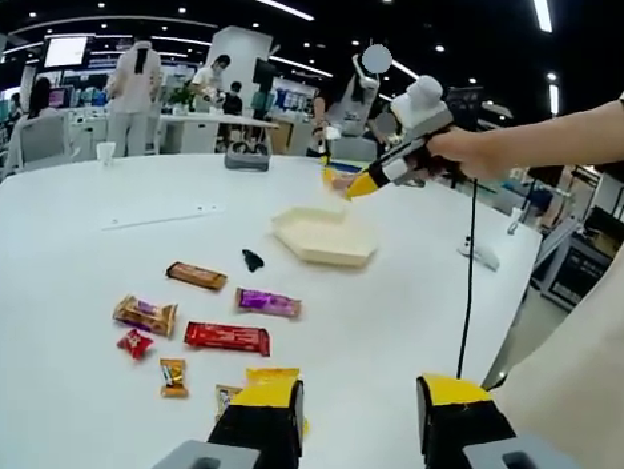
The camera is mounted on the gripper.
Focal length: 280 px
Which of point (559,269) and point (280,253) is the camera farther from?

point (559,269)

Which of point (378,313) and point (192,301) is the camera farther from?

point (378,313)

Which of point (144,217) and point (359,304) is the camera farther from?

point (144,217)

